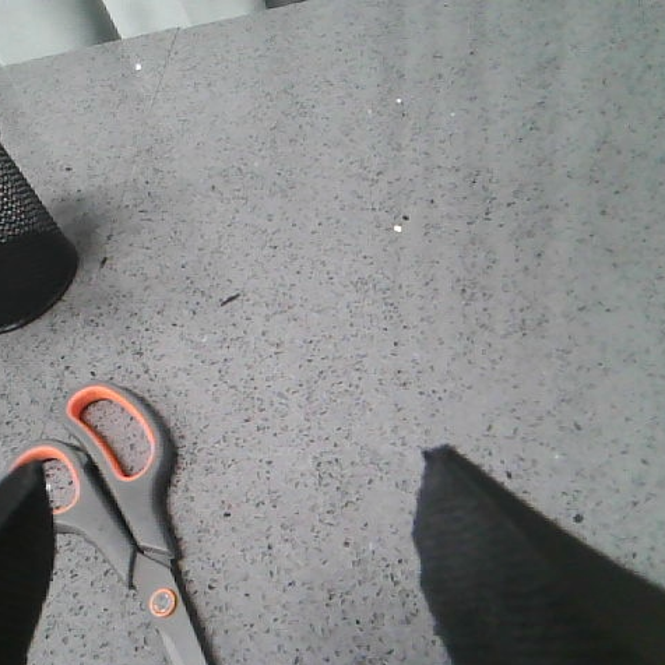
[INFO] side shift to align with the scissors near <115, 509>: left by 5 centimeters
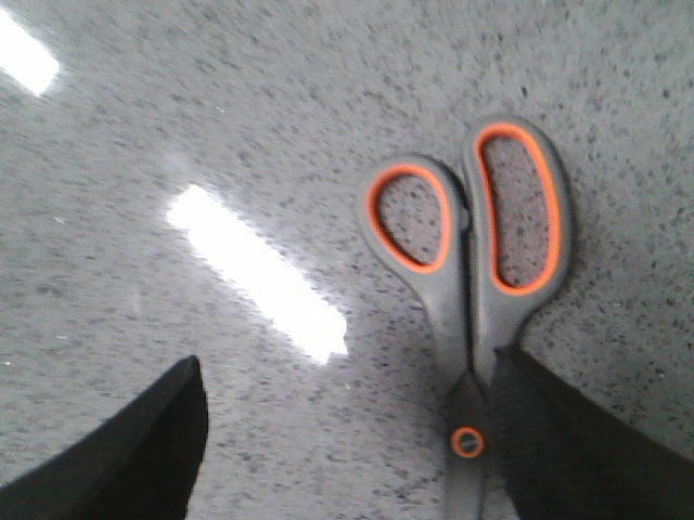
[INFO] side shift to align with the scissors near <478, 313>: right by 5 centimeters
